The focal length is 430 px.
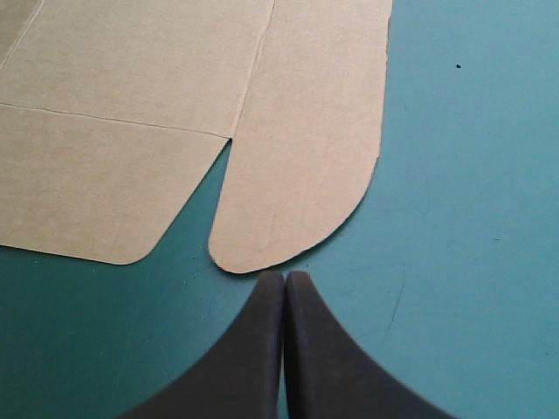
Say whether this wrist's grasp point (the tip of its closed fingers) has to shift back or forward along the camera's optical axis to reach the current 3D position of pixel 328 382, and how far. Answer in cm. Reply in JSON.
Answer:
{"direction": "back", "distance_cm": 5.3}

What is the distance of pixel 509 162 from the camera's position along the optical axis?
0.27 m

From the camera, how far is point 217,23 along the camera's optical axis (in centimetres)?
34.1

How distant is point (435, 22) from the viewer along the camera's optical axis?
1.095 ft

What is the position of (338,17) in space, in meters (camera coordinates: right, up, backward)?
(0.047, 0.135, -0.341)

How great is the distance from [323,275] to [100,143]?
170 millimetres

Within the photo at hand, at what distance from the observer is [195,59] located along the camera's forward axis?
1.048ft

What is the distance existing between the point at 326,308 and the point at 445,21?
307 mm

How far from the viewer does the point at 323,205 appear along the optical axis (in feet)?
0.86

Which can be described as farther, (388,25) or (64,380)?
(388,25)

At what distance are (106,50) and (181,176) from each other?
131mm

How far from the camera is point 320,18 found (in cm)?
34.1

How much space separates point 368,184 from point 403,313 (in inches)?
3.13

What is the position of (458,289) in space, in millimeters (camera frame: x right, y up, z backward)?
(99, -55, -239)

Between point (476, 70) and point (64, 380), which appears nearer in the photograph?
point (64, 380)

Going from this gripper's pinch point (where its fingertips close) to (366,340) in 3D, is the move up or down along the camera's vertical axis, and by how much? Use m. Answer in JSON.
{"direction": "down", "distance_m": 0.047}

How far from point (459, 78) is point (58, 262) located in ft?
0.95

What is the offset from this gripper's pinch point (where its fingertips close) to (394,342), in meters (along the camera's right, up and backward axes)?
(0.059, -0.048, -0.105)

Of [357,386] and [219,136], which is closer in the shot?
[357,386]

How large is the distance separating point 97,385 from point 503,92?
0.31 meters

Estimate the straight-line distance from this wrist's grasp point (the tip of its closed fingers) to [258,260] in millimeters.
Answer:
126

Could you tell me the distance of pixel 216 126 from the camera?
0.952 ft

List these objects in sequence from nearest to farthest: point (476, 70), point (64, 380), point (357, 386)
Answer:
point (357, 386)
point (64, 380)
point (476, 70)

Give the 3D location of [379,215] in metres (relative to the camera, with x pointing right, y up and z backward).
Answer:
(0.061, -0.016, -0.261)

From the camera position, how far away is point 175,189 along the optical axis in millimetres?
270

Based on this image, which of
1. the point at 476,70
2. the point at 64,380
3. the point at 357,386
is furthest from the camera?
the point at 476,70

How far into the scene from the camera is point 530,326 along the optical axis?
22.9 centimetres
